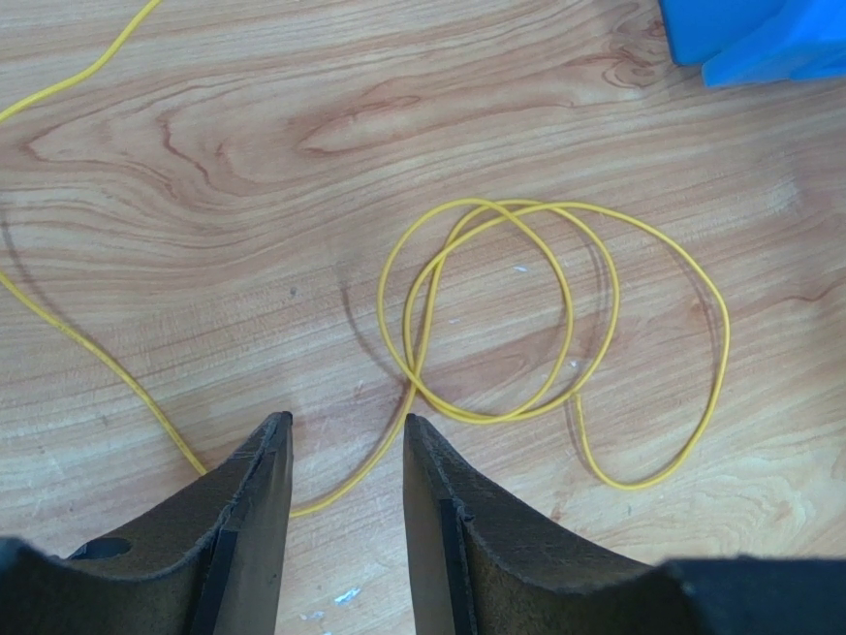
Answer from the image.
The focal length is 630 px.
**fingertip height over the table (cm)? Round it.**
~6 centimetres

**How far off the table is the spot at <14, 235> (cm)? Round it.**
~0 centimetres

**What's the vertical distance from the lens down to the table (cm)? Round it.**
~20 centimetres

